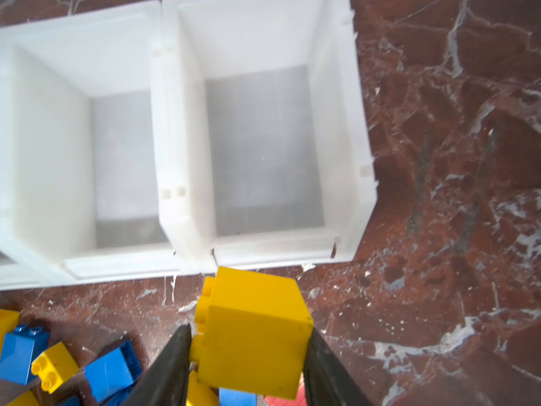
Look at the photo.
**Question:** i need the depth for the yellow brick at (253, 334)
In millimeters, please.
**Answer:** 88

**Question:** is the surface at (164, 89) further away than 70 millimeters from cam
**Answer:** Yes.

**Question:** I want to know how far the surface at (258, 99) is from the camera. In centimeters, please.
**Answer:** 22.0

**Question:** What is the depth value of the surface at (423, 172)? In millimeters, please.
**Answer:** 224

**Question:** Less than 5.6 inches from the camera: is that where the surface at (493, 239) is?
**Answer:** No.

